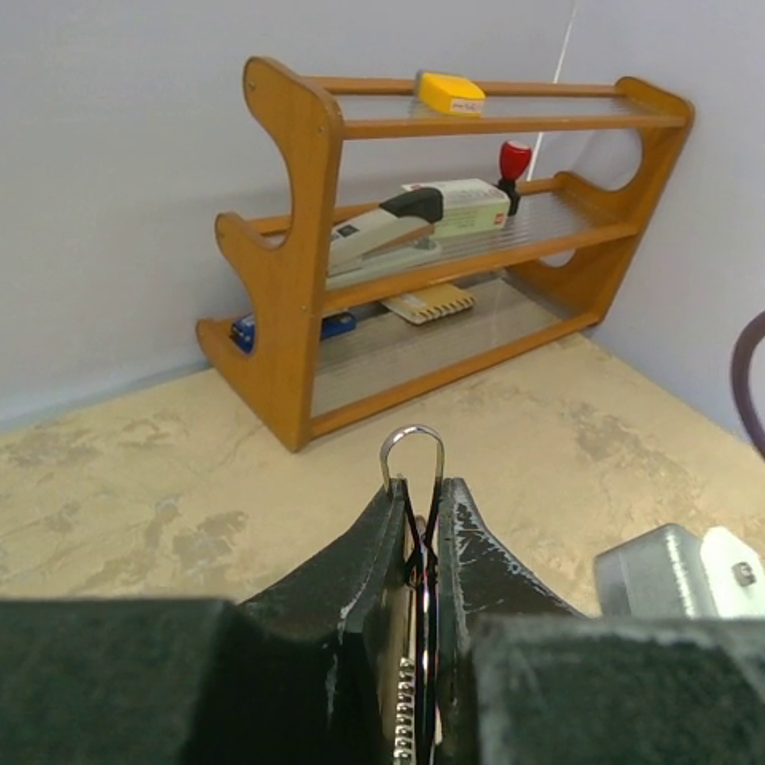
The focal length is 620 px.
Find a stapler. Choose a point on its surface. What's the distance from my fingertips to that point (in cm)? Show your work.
Where the fingertips would meet: pixel (426, 492), depth ≈ 14.8 cm
Stapler: pixel (386, 239), depth ≈ 53.0 cm
Forward = object depth - fingertip depth = 53.0 - 14.8 = 38.2 cm
Right of the fingertips ≈ -5.5 cm
Down from the fingertips ≈ -15.1 cm
Distance = sqrt(forward^2 + right^2 + down^2) = sqrt(38.2^2 + (-5.5)^2 + (-15.1)^2) = 41.4 cm
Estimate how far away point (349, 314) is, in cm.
74.2
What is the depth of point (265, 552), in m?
0.479
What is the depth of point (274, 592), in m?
0.082
